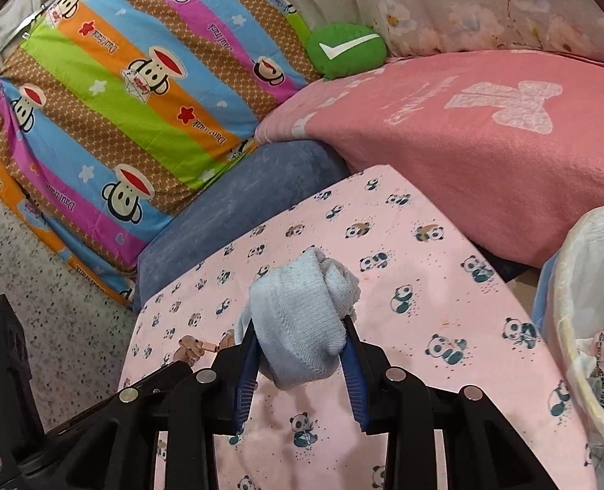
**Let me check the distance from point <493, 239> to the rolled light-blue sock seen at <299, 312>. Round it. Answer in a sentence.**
They're about 17 inches apart.

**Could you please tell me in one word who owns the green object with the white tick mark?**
Unknown

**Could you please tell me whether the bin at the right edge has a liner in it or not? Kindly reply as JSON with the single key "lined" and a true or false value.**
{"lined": true}

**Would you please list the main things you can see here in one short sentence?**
I can see a black gripper, a bundled piece of fabric, a panda-print surface, a colourful striped cloth with monkey faces, a pink cover, a green cushion-like object and part of a bin.

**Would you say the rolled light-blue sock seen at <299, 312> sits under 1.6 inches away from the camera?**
No.

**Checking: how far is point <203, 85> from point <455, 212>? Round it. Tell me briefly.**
Estimated: 35 inches.

